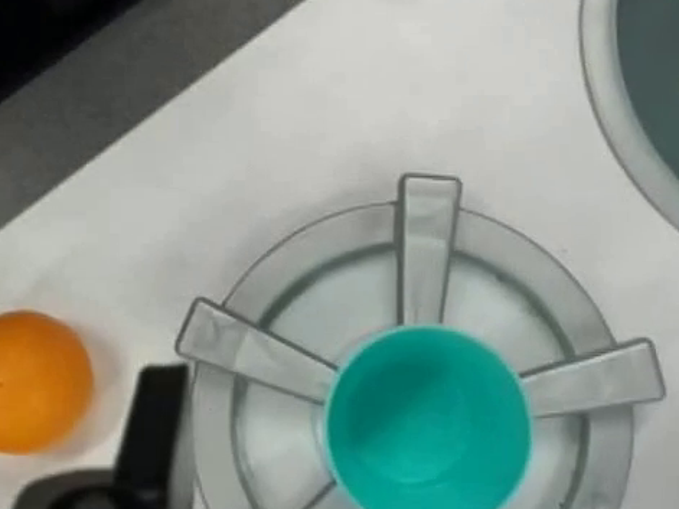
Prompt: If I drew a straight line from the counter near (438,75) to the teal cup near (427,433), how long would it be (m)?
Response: Roughly 0.128 m in a straight line.

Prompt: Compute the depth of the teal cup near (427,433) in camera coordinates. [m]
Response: The camera is 0.256 m from the teal cup near (427,433).

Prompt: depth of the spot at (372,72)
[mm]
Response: It's about 337 mm away.

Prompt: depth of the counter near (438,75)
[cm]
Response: Roughly 33.7 cm.

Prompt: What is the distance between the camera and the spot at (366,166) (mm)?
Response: Close to 334 mm.

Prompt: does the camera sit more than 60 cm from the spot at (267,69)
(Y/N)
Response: N.

